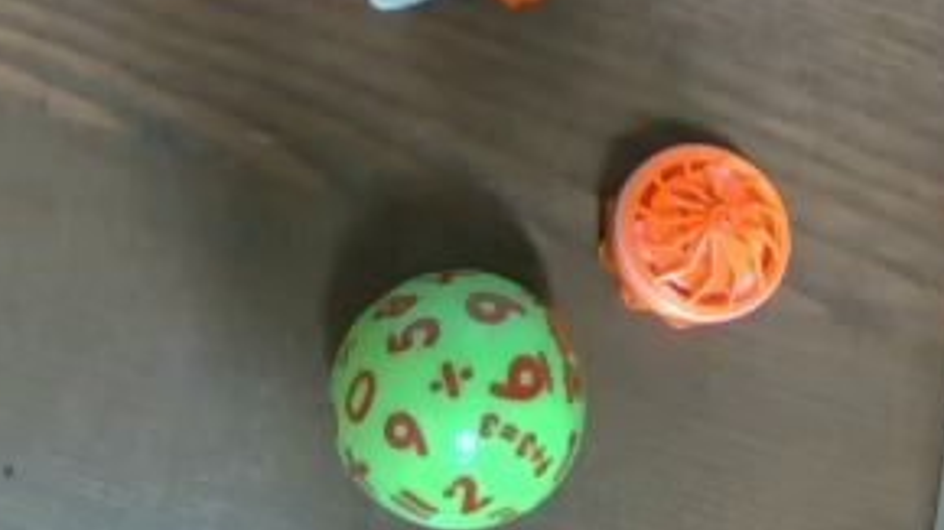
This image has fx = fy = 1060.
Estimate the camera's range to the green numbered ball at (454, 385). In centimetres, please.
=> 24.6 centimetres or so.
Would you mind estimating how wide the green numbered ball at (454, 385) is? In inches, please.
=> Just about 2.4 inches.
